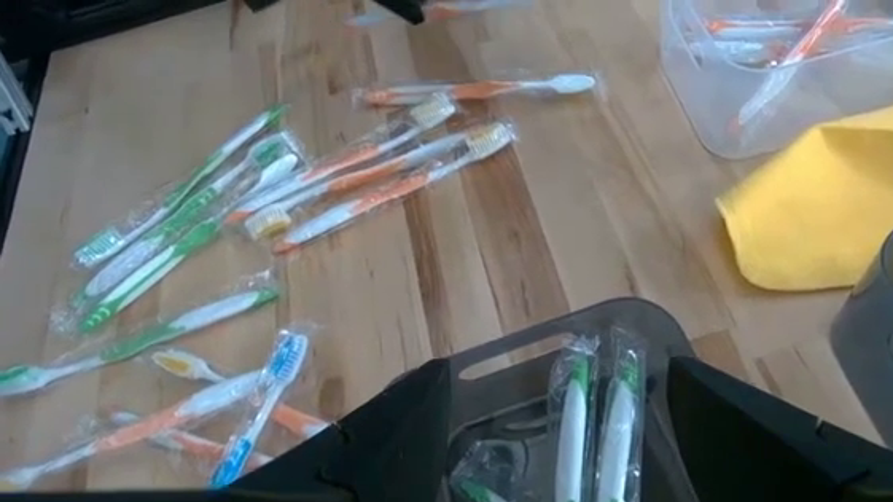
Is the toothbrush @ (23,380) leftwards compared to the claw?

Yes

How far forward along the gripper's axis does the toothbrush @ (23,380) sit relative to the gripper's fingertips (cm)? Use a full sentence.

In the pointing direction, the distance still to close between the jaws and the toothbrush @ (23,380) is 19.1 cm.

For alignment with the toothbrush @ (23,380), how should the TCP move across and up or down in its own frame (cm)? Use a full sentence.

Aligning the claw with the toothbrush @ (23,380) in gripper coordinates takes 33.1 cm left and 11.6 cm down.

